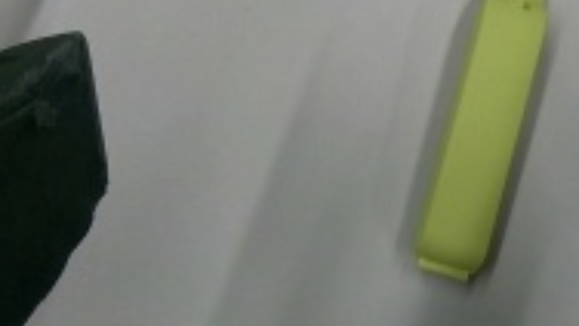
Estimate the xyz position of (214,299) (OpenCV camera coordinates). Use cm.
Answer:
(-1.4, 2.7, 14.0)

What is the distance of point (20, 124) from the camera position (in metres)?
0.070

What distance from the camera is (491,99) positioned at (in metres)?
0.127

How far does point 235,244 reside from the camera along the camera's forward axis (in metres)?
0.140

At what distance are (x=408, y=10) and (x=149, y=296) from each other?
7.9 cm

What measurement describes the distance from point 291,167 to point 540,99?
0.055m

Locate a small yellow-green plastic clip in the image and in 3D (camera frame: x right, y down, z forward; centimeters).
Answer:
(481, 121), at (3.8, -0.8, 12.7)

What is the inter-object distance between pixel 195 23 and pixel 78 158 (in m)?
0.069

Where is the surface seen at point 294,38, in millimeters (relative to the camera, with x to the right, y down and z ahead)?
(1, -27, 141)

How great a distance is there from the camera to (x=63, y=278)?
142 millimetres

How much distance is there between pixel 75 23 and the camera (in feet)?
0.476

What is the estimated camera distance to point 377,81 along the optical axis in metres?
0.139

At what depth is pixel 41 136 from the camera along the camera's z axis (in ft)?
0.243

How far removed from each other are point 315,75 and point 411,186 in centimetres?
3.1

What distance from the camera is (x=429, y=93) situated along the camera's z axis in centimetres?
13.8
